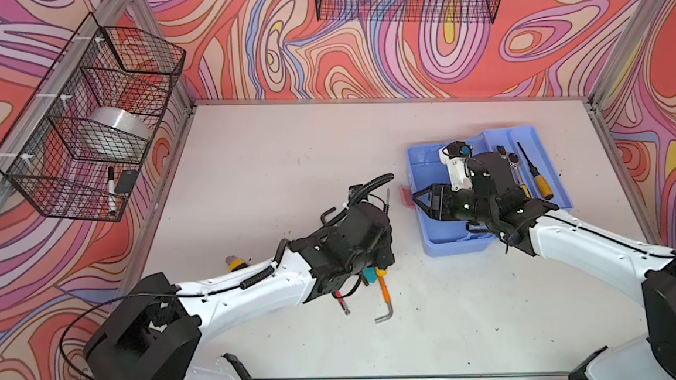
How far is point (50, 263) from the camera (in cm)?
74.7
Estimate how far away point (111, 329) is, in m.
0.446
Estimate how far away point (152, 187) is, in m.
1.085
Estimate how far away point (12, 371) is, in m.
0.654
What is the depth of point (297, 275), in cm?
56.4
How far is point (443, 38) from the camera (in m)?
1.132
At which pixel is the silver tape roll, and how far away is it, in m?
(118, 117), 0.755 m
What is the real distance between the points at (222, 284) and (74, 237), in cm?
50.2
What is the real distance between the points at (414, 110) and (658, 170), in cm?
62.7
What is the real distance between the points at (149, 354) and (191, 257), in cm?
53.4
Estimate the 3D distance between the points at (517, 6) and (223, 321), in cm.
94.1
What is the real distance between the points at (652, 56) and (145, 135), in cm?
114.2
